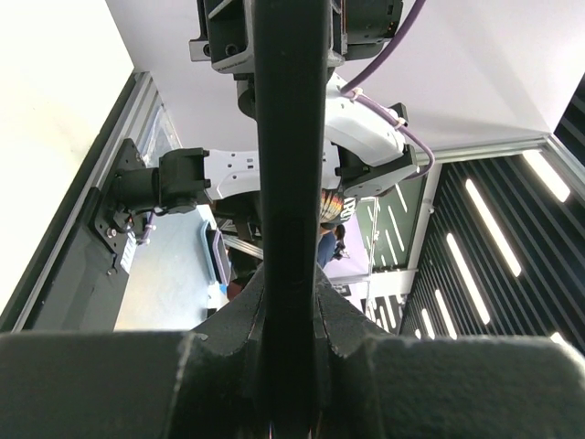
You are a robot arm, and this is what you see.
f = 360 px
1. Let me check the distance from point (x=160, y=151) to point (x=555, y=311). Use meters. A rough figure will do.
2.98 meters.
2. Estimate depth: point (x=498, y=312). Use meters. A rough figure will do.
3.38 meters.
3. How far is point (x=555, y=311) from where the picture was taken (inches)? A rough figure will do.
102 inches.
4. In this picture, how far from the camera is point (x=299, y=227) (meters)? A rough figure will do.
0.07 meters.
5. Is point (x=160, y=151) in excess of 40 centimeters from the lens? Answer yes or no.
Yes.
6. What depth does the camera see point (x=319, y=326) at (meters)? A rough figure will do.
0.08 meters.
